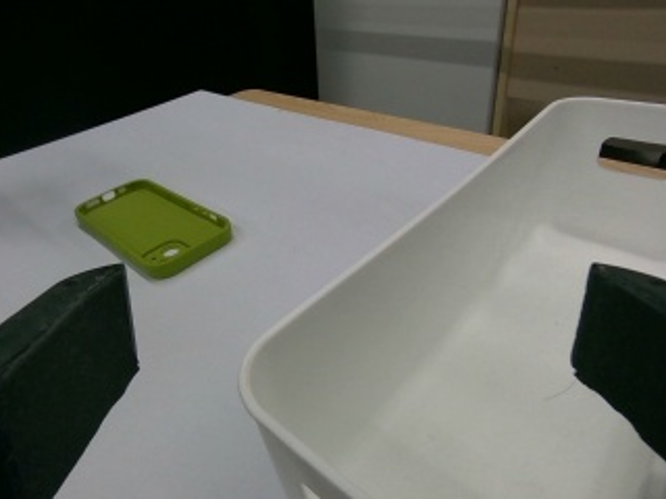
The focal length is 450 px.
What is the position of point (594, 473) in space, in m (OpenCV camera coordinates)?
(0.107, 0.092, 0.189)

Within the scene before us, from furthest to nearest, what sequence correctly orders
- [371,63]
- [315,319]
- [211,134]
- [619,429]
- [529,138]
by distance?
1. [371,63]
2. [211,134]
3. [529,138]
4. [619,429]
5. [315,319]

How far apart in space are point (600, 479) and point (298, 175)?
33.2 centimetres

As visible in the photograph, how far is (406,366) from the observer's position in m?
0.225

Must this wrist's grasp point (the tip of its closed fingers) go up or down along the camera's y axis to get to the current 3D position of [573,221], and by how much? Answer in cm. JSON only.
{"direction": "up", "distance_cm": 2.7}

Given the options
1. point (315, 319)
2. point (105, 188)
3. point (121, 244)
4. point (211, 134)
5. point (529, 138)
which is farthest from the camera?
point (211, 134)

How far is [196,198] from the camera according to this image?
0.416 m

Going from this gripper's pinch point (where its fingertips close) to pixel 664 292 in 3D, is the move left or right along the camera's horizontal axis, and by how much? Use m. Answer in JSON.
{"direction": "right", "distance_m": 0.047}

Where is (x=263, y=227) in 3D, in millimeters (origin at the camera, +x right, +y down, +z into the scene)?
(-57, -18, 366)

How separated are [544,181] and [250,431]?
235 mm

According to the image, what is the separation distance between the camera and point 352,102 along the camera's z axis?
1845mm

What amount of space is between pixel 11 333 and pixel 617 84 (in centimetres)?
150.3

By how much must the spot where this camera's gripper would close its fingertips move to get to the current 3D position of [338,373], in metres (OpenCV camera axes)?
(-0.001, 0.039, 0.061)

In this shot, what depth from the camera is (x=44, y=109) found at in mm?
892

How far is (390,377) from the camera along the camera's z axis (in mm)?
214

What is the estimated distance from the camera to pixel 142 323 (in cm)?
28.1

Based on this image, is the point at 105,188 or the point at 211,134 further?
the point at 211,134

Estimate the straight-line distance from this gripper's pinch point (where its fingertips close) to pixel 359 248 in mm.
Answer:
221

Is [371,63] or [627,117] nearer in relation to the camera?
[627,117]

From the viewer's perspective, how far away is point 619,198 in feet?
0.952

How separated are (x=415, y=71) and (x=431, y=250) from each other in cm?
154.5

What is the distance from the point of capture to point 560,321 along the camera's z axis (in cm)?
25.8

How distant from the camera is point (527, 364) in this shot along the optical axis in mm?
235

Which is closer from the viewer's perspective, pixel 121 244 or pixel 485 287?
pixel 485 287

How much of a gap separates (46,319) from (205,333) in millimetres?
210

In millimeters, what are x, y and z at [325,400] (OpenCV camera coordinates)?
(-3, 58, 173)

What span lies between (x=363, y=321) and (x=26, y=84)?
0.983 m
